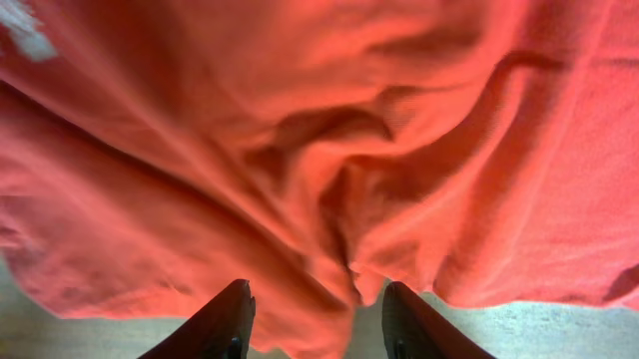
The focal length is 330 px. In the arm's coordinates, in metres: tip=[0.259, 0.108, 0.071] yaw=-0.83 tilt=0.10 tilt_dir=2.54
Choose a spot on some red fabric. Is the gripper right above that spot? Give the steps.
Red fabric: at (312, 148)
Where the gripper would land: (333, 178)
Offset right in the image ≈ -0.011 m
Offset up in the image ≈ 0.018 m
Image right, in the arm's axes = (cos(yaw), sin(yaw)) = (cos(-0.83), sin(-0.83)) = (0.675, -0.738)
Image up, in the arm's axes = (-sin(yaw), cos(yaw)) = (0.738, 0.675)
Move = offset right × image right + offset up × image up = -0.011 × (0.675, -0.738) + 0.018 × (0.738, 0.675) = (0.006, 0.020) m
Goal = tip + move = (0.259, 0.108) + (0.006, 0.020) = (0.265, 0.128) m
Length of the move = √(0.006² + 0.020²) = 0.021 m
Lined up (within 0.02 m)? 0.021 ≥ 0.02, so no
